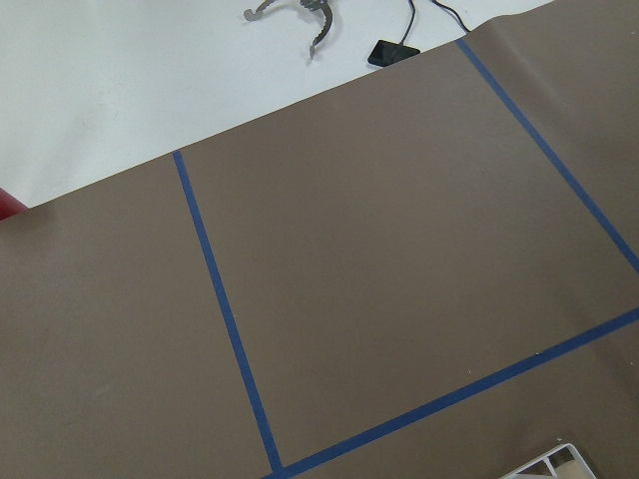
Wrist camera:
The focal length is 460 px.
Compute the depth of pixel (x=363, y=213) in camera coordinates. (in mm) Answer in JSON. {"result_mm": 524}
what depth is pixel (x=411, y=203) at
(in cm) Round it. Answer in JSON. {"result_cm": 52}
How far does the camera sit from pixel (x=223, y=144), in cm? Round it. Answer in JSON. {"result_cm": 59}
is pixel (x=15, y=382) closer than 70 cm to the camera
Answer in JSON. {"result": true}
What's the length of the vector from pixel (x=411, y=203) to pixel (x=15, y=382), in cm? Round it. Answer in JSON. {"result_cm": 47}
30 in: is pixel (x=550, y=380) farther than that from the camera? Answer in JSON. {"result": false}
